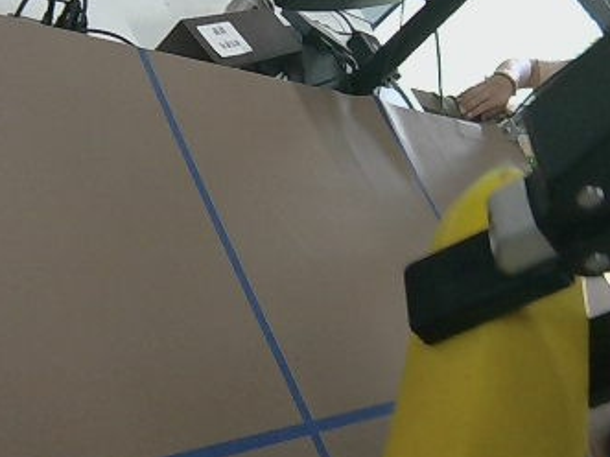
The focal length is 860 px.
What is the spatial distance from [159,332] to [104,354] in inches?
2.17

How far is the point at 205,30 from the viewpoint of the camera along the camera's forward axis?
1.02m

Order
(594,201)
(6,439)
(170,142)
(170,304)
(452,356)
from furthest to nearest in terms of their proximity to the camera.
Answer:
(170,142) > (170,304) > (6,439) > (452,356) > (594,201)

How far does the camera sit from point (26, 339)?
1.744 ft

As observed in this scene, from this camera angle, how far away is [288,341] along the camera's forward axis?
2.332 feet

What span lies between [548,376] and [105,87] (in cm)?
59.7

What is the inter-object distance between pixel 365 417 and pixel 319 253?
169 mm

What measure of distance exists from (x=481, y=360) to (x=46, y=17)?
73.9 cm

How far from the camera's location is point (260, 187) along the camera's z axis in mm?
818

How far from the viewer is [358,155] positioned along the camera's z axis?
99.9cm

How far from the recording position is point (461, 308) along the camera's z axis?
20.8 cm

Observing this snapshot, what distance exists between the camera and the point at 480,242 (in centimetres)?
21.1

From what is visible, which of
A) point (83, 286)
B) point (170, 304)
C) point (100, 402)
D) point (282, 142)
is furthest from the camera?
point (282, 142)

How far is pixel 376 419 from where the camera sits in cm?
73.3

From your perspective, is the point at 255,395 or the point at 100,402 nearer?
the point at 100,402

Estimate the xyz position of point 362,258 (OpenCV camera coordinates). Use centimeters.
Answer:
(5.7, 3.0, 86.9)

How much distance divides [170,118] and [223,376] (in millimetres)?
263

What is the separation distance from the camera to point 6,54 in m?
0.67

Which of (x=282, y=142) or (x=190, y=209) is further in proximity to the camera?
(x=282, y=142)

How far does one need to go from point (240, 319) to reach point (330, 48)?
2.321 ft

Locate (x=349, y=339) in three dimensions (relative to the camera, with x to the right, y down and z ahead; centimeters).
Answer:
(3.9, 9.8, 77.3)

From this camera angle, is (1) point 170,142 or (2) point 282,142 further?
(2) point 282,142

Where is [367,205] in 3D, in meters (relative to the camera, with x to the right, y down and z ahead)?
(0.068, -0.026, 0.944)
